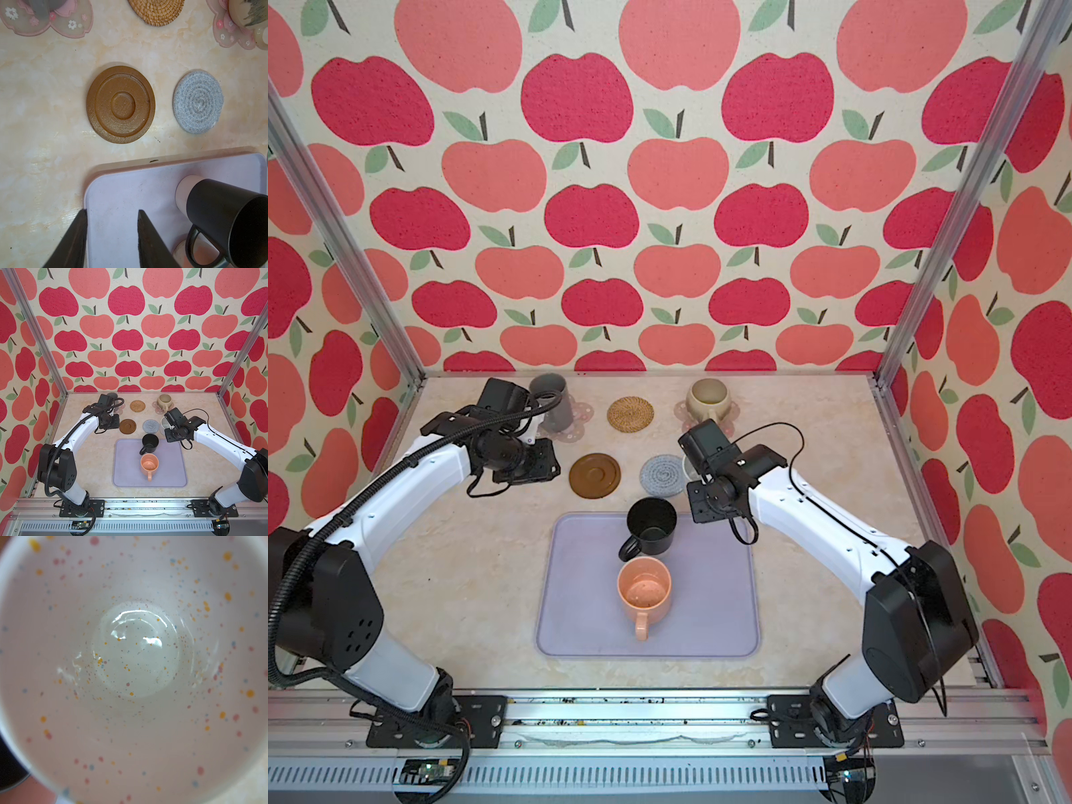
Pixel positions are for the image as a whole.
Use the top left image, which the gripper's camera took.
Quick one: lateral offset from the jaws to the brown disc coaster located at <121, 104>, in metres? From here, 0.016 metres to the right.
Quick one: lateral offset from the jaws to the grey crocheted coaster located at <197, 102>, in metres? From here, 0.157 metres to the right.
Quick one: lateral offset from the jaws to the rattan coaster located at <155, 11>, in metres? From here, 0.074 metres to the right.
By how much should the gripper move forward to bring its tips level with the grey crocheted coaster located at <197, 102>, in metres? Around 0.198 metres forward.
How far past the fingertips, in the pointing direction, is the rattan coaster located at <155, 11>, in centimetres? The rattan coaster located at <155, 11>: 23.1 centimetres.
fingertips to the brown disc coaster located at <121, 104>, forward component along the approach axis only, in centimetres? 16.3 centimetres.
